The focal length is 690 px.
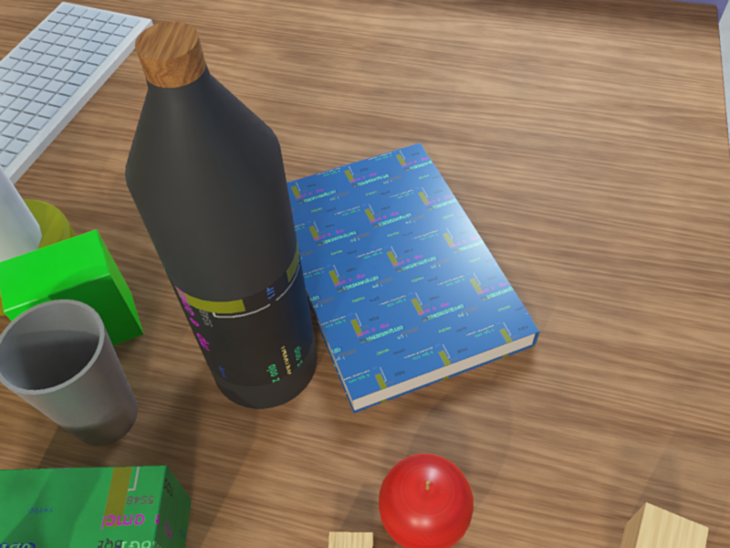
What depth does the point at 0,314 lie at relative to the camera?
0.606 metres

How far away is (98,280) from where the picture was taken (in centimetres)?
52.3

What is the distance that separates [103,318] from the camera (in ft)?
1.827

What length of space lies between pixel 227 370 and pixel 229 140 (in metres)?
0.207

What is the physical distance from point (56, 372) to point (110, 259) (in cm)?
10.0

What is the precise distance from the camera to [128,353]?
1.917ft

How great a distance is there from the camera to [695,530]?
0.438m

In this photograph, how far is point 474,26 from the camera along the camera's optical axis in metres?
0.840

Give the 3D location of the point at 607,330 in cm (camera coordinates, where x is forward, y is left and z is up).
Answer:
(58.3, -20.6, -4.8)

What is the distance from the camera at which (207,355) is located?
1.650 feet

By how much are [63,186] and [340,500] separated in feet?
1.425

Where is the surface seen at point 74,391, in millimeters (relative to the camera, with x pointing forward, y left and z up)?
(452, 191, -77)

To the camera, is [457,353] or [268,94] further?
[268,94]

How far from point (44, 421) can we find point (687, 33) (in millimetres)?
805

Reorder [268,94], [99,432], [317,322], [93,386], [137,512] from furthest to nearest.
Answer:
[268,94]
[317,322]
[99,432]
[93,386]
[137,512]

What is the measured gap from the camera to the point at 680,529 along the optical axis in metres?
0.438

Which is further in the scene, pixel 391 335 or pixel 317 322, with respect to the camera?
pixel 317 322
